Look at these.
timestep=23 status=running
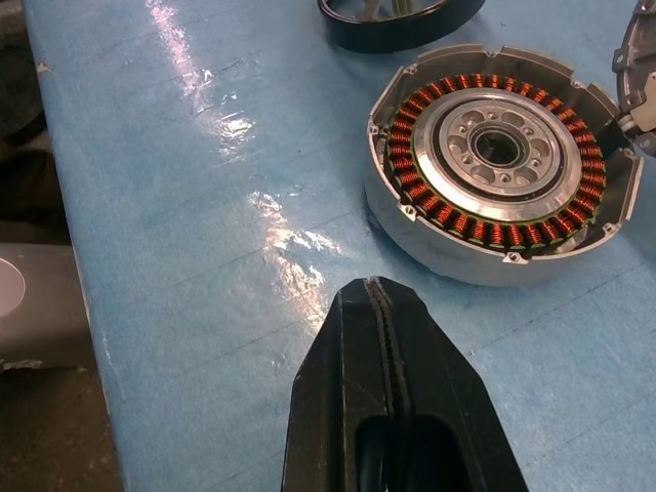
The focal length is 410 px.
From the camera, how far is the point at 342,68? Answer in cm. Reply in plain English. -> Roughly 20.3 centimetres from the viewpoint.
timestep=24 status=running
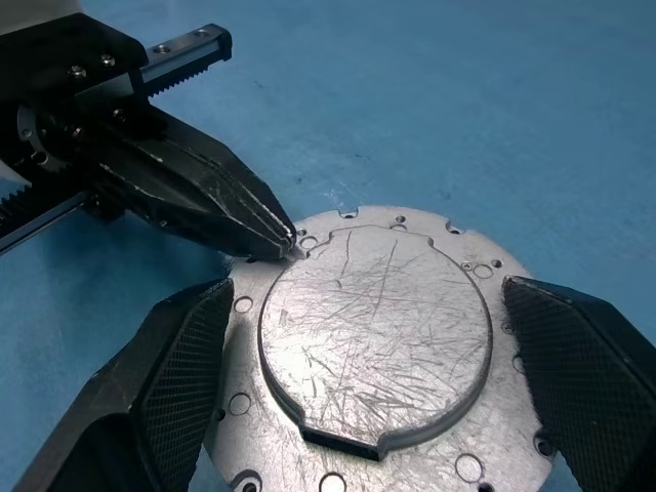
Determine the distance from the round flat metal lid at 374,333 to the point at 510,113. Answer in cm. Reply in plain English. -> 18.6 centimetres
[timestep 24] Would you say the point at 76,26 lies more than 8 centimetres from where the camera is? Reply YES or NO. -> YES
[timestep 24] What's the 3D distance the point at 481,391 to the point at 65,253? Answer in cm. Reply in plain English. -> It comes to 17.2 centimetres.
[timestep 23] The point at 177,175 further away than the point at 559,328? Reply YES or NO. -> YES
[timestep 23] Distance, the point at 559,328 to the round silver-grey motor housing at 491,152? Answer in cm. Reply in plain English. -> 6.8 centimetres
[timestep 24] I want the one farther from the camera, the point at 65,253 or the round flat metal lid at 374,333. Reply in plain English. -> Probably the point at 65,253.
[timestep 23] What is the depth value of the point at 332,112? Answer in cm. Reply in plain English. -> Somewhere near 19.0 centimetres.
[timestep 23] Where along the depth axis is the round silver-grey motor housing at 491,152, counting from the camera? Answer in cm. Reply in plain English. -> It's 15.1 centimetres away.
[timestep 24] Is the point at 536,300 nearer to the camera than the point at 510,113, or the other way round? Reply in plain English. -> Should be the point at 536,300.
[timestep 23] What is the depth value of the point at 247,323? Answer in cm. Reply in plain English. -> Roughly 14.7 centimetres.
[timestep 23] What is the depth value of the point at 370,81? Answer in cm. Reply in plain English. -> It's roughly 19.9 centimetres from the lens.
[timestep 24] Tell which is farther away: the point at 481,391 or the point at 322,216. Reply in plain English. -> It's the point at 322,216.
